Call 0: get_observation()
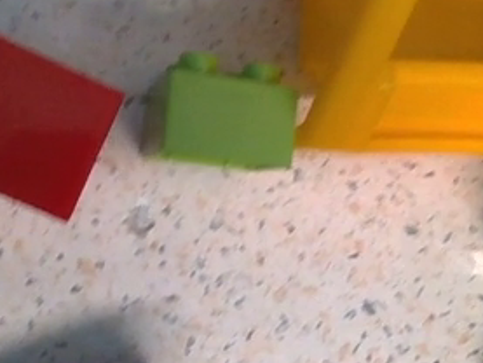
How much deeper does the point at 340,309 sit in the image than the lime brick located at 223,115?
By about 4.3 cm.
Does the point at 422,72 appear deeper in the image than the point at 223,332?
no
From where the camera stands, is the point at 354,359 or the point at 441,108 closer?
The point at 441,108.
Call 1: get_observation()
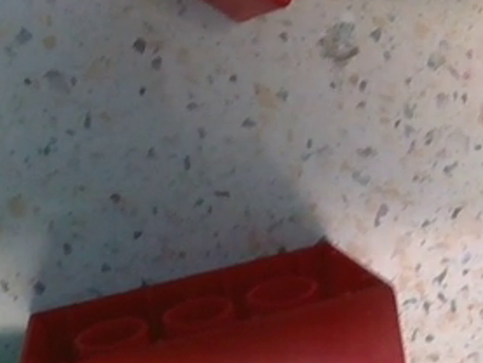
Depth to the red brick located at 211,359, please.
11.0 cm or so.
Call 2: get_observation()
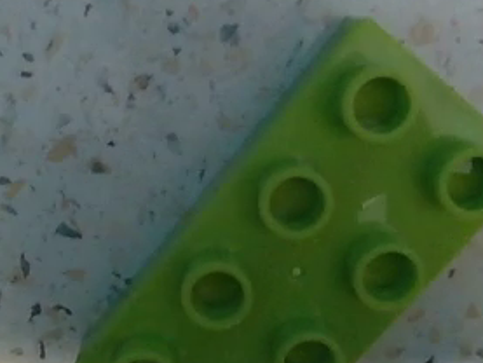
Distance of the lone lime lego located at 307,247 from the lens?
I'd estimate 9.4 cm.
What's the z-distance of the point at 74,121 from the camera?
It's about 9.6 cm away.
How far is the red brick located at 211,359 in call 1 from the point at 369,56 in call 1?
6.9 cm
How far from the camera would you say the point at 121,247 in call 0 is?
About 18.1 cm from the camera.
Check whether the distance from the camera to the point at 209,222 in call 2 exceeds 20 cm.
no
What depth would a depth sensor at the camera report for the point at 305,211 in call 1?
About 14.2 cm.
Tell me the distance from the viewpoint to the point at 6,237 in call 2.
Around 9.9 cm.
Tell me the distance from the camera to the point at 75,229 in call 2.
Depth: 9.9 cm.
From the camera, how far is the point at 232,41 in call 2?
The camera is 9.4 cm from the point at 232,41 in call 2.
